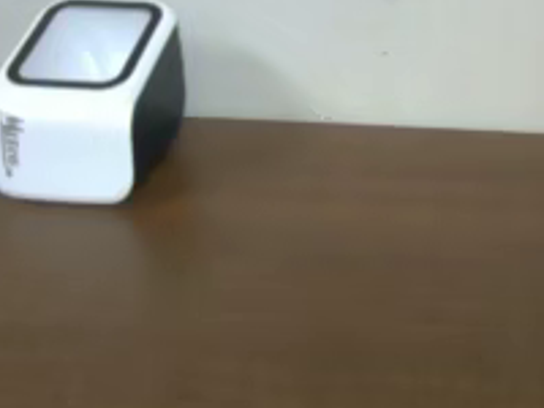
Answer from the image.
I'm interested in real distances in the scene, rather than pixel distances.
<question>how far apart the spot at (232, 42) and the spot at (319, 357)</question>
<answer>About 301 millimeters.</answer>
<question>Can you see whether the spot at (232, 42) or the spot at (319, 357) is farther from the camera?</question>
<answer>The spot at (232, 42).</answer>
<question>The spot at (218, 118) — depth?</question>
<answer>About 668 millimeters.</answer>
